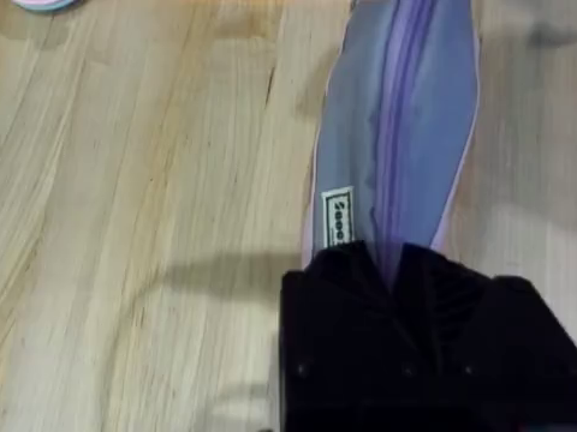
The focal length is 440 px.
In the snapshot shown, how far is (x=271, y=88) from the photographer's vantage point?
300 mm

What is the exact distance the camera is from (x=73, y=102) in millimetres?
307

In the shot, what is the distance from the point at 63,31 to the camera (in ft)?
1.045

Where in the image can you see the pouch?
(402, 133)

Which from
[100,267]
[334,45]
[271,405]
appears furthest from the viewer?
[334,45]

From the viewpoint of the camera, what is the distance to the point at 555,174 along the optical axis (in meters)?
0.277

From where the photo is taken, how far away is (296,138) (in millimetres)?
292

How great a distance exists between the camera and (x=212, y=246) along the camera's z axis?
0.280 meters

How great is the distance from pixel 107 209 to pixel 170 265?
0.059m

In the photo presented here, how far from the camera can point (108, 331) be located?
27.3cm

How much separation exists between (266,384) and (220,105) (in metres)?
0.185

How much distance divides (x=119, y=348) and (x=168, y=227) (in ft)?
0.269

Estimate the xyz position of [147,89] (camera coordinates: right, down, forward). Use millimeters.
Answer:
(-99, -89, 305)

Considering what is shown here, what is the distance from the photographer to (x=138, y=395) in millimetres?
264

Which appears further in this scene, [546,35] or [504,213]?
[546,35]

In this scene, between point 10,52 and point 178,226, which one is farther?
point 10,52

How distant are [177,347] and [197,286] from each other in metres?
0.039

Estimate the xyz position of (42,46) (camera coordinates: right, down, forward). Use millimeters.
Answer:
(-181, -125, 317)
